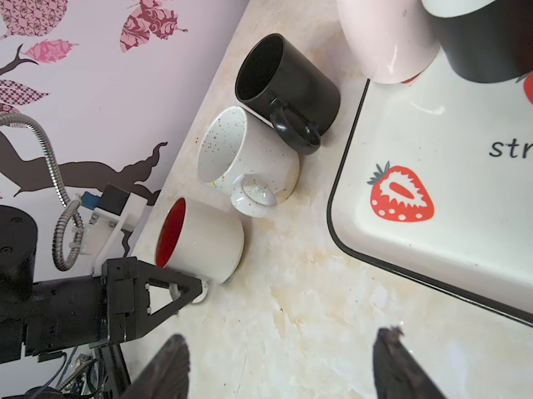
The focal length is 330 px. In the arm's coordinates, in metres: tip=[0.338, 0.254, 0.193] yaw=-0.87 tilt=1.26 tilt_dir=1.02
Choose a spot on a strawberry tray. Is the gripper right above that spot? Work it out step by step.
Strawberry tray: at (380, 248)
Spot straight below the gripper: (481, 391)
Offset right in the picture ≈ -0.043 m
Offset up in the picture ≈ 0.096 m
Picture right, in the arm's axes = (cos(yaw), sin(yaw)) = (cos(-0.87), sin(-0.87)) = (0.645, -0.764)
Picture up, in the arm's axes = (-sin(yaw), cos(yaw)) = (0.764, 0.645)
Move = offset right · picture right + offset up · picture up = -0.043 · (0.645, -0.764) + 0.096 · (0.764, 0.645) = (0.046, 0.095) m
Target = tip + move = (0.338, 0.254) + (0.046, 0.095) = (0.384, 0.349) m
Distance to move = √(0.046² + 0.095²) = 0.106 m
Lined up (within 0.02 m)? 0.106 ≥ 0.02, so no
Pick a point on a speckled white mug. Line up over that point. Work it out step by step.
Speckled white mug: at (244, 157)
Spot straight below the gripper: (481, 391)
Offset right in the picture ≈ -0.125 m
Offset up in the picture ≈ 0.185 m
Picture right, in the arm's axes = (cos(yaw), sin(yaw)) = (cos(-0.87), sin(-0.87)) = (0.645, -0.764)
Picture up, in the arm's axes = (-sin(yaw), cos(yaw)) = (0.764, 0.645)
Move = offset right · picture right + offset up · picture up = -0.125 · (0.645, -0.764) + 0.185 · (0.764, 0.645) = (0.061, 0.215) m
Target = tip + move = (0.338, 0.254) + (0.061, 0.215) = (0.399, 0.469) m
Distance to move = √(0.061² + 0.215²) = 0.223 m
Lined up to begin with (within 0.02 m)? 0.223 ≥ 0.02, so no
